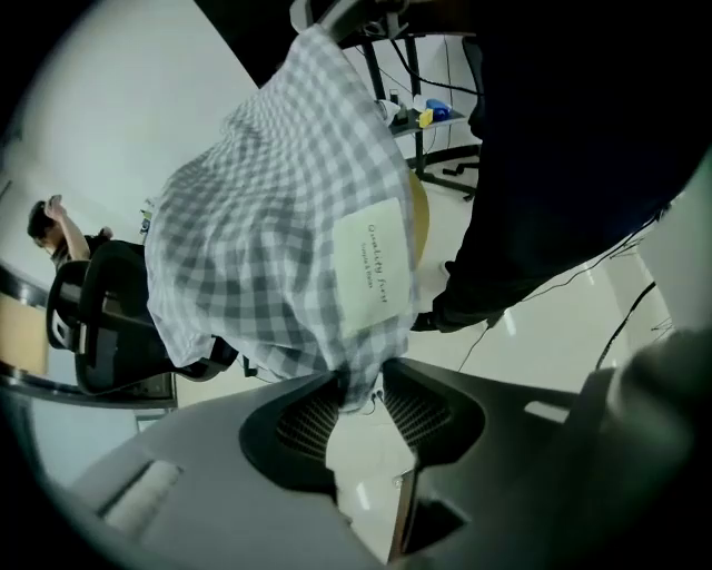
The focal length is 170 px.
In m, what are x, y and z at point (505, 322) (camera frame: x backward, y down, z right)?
(-0.733, 0.228, 0.804)

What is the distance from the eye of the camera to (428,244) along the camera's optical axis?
40.44 inches

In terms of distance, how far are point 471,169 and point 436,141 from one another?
370mm

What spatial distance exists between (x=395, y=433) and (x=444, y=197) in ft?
5.044

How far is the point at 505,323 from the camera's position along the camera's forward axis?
2.400 feet

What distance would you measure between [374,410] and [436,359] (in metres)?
0.425

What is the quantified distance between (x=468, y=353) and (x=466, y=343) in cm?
5.4

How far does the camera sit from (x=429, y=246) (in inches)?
40.16

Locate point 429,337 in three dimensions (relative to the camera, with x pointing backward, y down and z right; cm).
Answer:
(-83.0, 30.5, 38.0)

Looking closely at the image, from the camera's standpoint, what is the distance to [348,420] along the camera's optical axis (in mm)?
761

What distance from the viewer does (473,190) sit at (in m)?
0.944

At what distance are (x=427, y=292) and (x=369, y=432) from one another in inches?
33.34

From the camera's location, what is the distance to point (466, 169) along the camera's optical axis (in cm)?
111.6

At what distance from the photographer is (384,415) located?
28.85 inches

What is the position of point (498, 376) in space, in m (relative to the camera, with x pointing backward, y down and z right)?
(-0.658, 0.507, 0.737)

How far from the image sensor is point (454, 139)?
1.034 m

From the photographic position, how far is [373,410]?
75.6 cm
